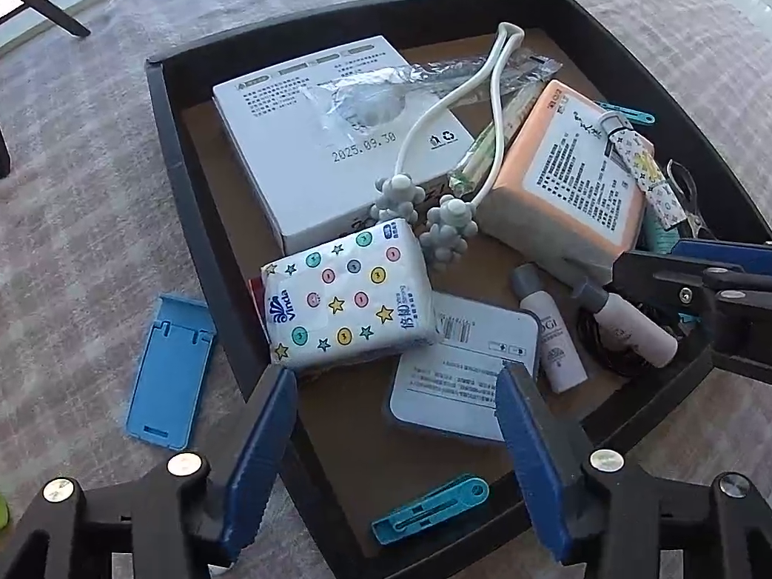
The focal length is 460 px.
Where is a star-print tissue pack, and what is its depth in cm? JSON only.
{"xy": [351, 297], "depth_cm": 18.6}
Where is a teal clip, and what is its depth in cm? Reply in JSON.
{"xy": [432, 508], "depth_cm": 17.5}
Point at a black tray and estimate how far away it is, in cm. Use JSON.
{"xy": [184, 167], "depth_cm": 20.4}
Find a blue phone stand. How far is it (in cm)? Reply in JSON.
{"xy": [169, 375], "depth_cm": 19.9}
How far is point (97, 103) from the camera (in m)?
0.273
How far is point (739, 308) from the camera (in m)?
0.083
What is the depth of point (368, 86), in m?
0.230
